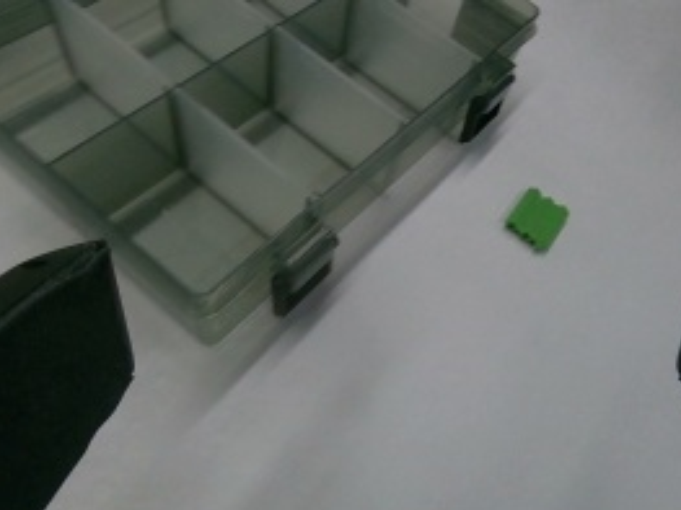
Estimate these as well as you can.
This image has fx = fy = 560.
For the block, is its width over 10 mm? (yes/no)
yes
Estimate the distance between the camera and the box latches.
About 179 mm.
